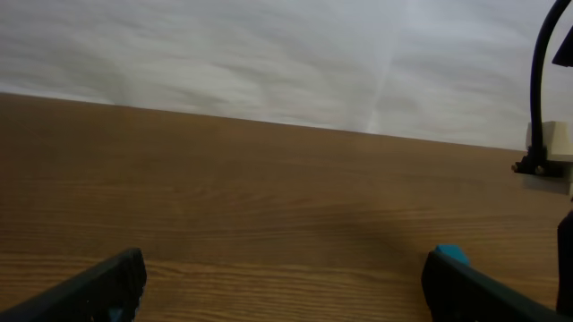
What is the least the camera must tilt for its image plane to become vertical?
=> Around 30°.
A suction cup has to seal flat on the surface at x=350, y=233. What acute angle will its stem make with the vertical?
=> Around 0°.
